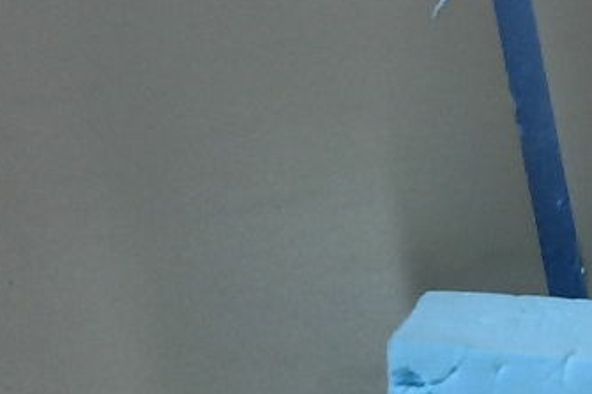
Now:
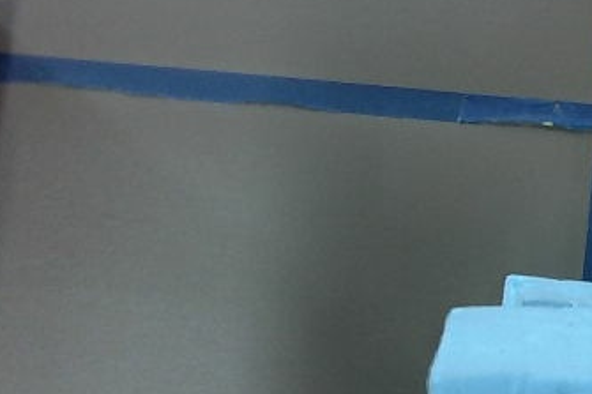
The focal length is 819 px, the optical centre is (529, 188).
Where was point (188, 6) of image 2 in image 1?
out of view
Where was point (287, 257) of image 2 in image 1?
out of view
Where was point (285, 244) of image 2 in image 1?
out of view
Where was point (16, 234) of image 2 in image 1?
out of view
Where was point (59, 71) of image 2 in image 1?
out of view
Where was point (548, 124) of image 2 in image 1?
out of view
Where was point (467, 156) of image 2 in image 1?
out of view
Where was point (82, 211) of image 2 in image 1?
out of view
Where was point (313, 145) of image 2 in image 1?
out of view
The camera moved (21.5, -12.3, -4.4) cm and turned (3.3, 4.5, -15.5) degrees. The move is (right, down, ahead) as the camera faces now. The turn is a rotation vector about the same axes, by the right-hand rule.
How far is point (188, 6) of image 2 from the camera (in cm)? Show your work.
Same point in image 1: out of view, so can't triangulate
Depth: about 26.1 cm
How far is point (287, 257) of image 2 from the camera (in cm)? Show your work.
Same point in image 1: out of view, so can't triangulate
Depth: about 26.3 cm
